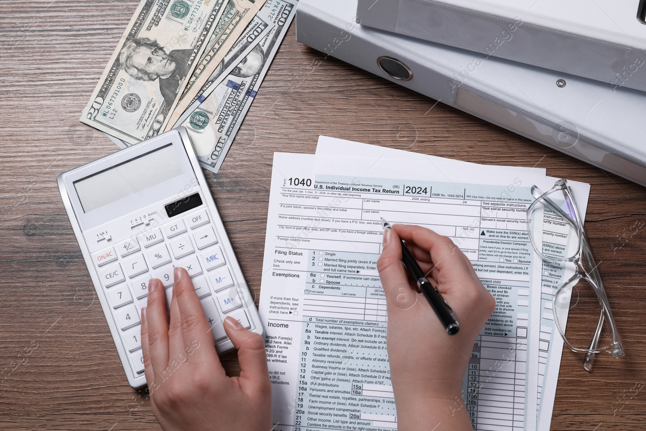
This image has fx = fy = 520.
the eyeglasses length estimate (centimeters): 15.1
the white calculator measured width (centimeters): 11.1
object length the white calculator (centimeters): 17.6
